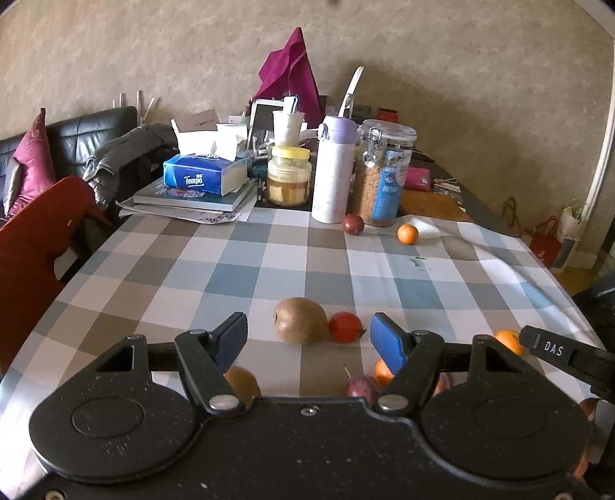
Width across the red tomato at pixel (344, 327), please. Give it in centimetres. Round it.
roughly 3 centimetres

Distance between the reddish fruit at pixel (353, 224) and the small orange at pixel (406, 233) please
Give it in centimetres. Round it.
roughly 10 centimetres

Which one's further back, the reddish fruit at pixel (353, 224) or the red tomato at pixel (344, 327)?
the reddish fruit

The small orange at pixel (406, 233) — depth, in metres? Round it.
Estimated at 0.48 metres.

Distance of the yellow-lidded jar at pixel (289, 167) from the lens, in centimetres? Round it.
The camera is 53 centimetres from the yellow-lidded jar at pixel (289, 167).

